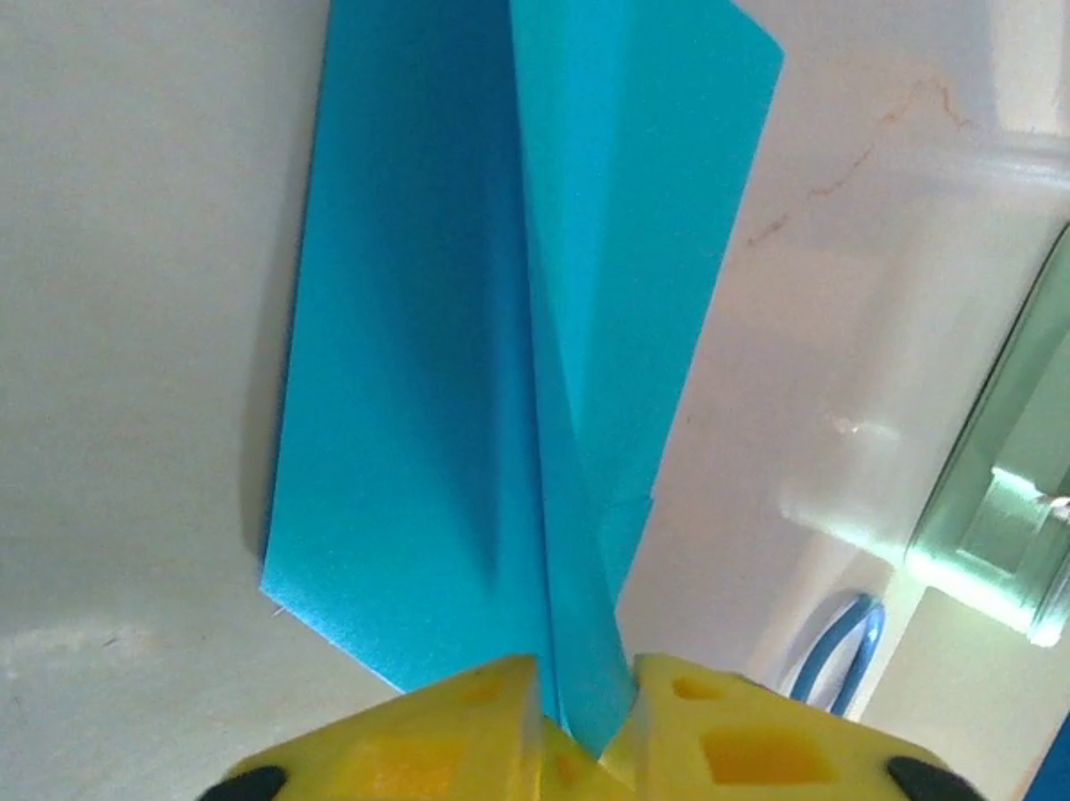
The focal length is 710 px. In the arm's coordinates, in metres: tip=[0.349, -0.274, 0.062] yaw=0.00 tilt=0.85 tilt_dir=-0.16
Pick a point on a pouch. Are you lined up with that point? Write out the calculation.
Pouch: pixel (1047, 483)
Where the gripper would land if lowered straight down: (412, 562)
Error right in the image ~ 0.369 m
Error up in the image ~ -0.167 m (measured parallel to the ground, though from here the point appears above the landing spot)
Image right, in the arm's axes = (cos(yaw), sin(yaw)) = (cos(0.00), sin(0.00)) = (1.000, 0.000)
Image up, in the arm's axes = (-sin(yaw), cos(yaw)) = (0.000, 1.000)
Move = error right * image right + error up * image up = 0.369 * (1.000, 0.000) + (-0.167) * (0.000, 1.000) = (0.369, -0.167) m
Target = tip + move = (0.349, -0.274) + (0.369, -0.167) = (0.718, -0.441) m
Distance to move = sqrt(0.369**2 + (-0.167)**2) = 0.405 m
Lined up (within 0.02 m)? 0.405 >= 0.02, so no
